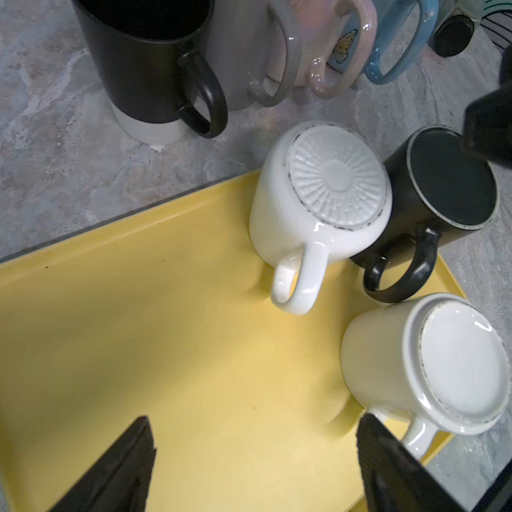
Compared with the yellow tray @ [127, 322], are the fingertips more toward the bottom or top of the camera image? bottom
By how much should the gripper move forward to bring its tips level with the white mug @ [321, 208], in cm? about 11.2 centimetres
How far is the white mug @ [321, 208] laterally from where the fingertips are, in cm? right 4.3 centimetres
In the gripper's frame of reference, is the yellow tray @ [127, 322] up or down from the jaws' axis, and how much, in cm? down 4.5 centimetres
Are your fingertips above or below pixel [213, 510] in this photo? above
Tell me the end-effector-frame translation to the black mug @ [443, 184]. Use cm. right 13.4 centimetres, up 4.4 centimetres, forward 13.8 centimetres
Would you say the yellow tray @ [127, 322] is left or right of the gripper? left
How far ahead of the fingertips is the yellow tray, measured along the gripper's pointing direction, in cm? about 11.3 centimetres
